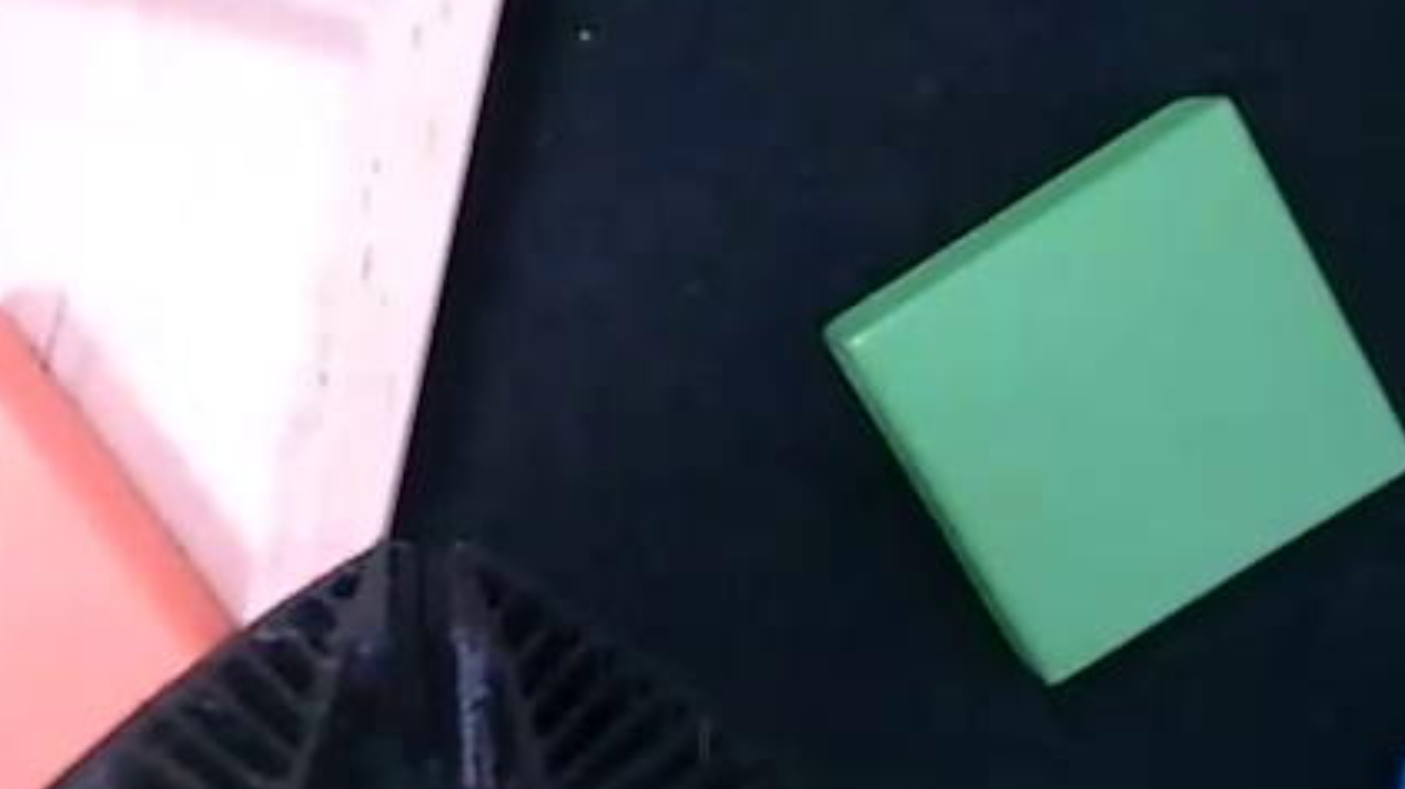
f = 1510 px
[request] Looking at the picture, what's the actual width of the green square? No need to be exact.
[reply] 4 centimetres
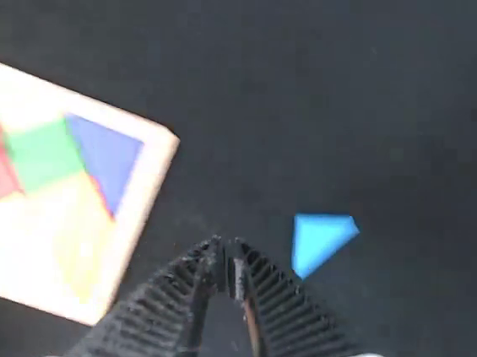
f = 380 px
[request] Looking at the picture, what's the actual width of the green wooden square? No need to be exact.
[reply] 3 centimetres
